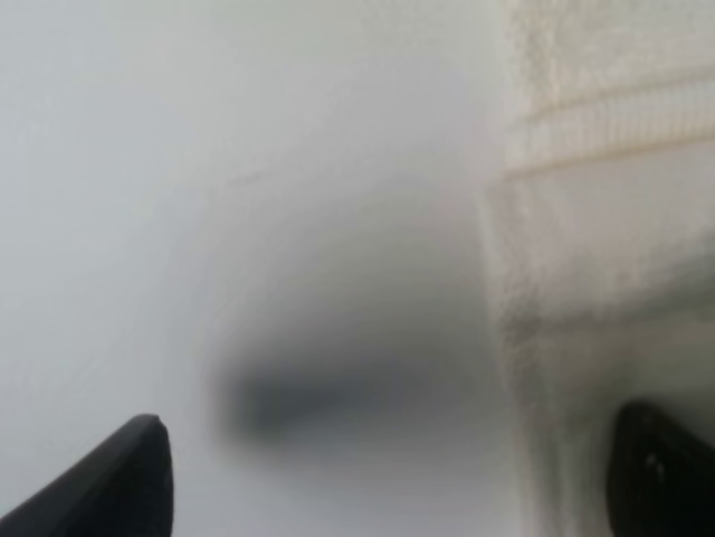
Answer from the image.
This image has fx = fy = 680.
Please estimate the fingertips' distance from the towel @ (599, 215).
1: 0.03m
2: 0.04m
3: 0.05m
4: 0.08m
3: 0.05m
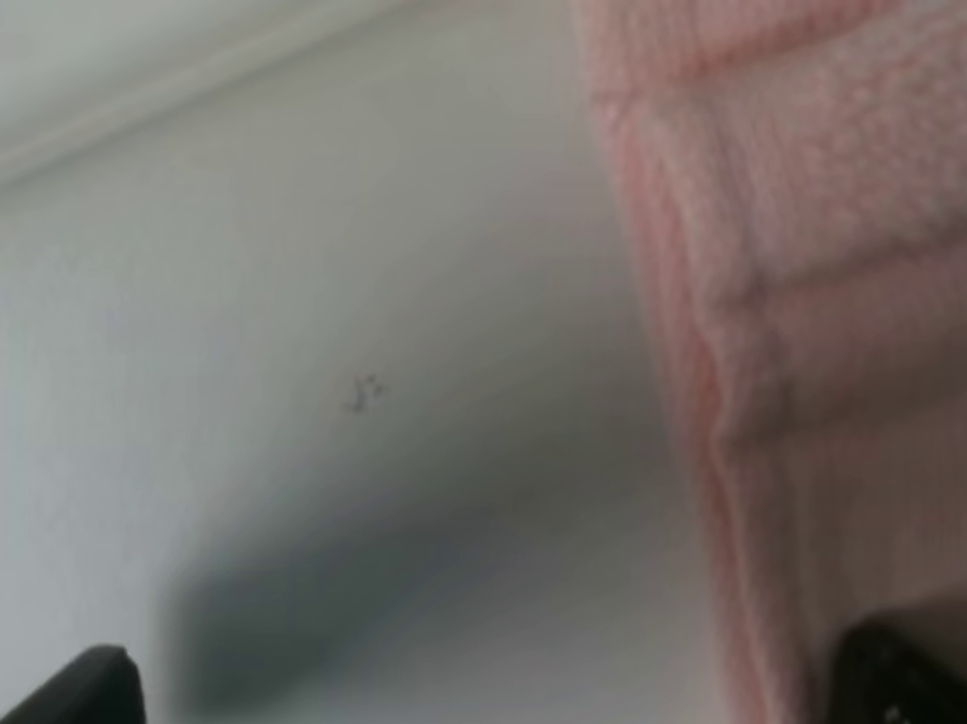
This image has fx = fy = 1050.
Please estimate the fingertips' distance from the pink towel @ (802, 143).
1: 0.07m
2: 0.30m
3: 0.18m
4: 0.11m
1: 0.07m
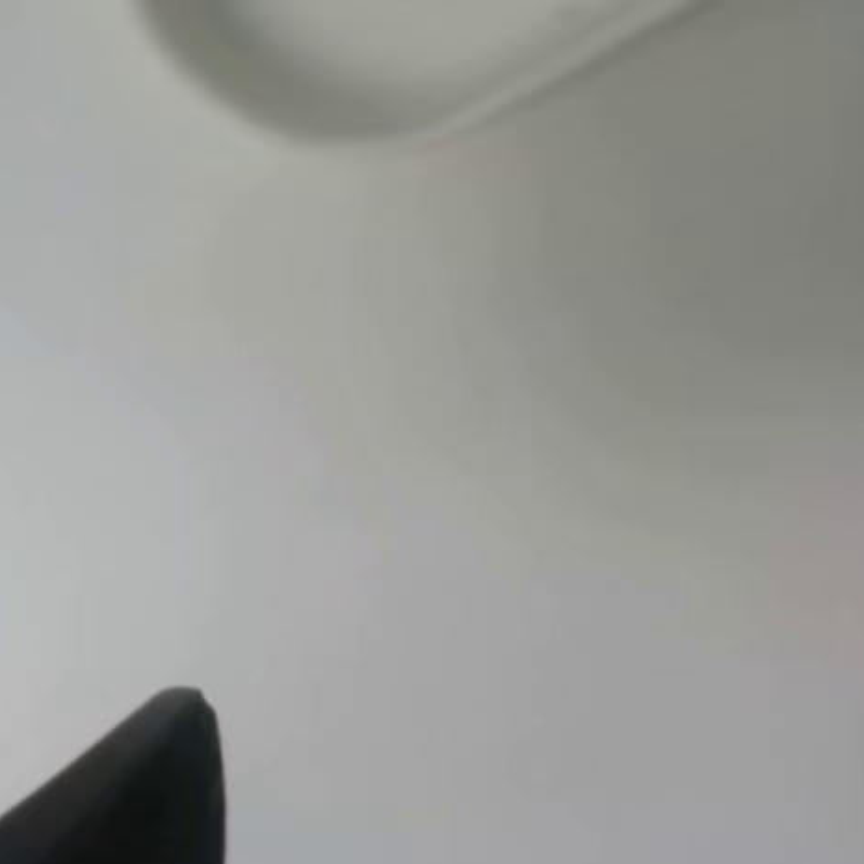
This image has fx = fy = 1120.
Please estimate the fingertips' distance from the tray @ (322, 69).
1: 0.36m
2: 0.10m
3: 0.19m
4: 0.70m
2: 0.10m
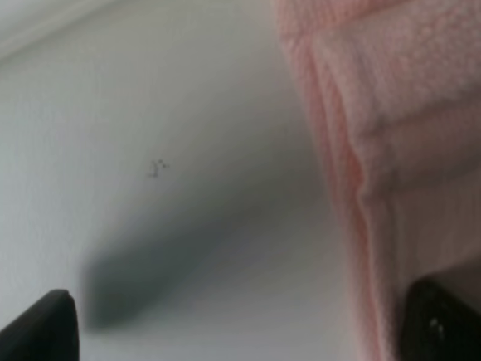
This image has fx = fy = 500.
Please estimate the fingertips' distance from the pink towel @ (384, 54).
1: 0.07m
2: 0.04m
1: 0.07m
